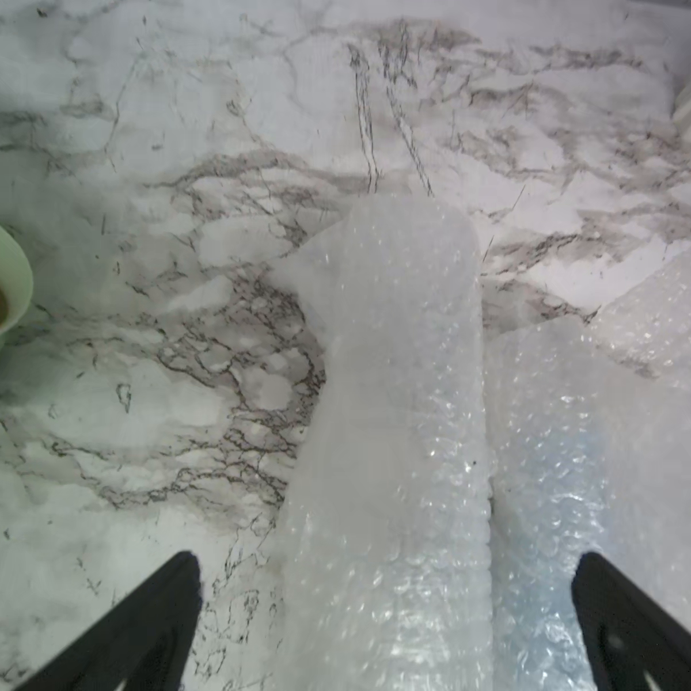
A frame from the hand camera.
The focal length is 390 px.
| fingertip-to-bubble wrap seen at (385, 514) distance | 54 mm |
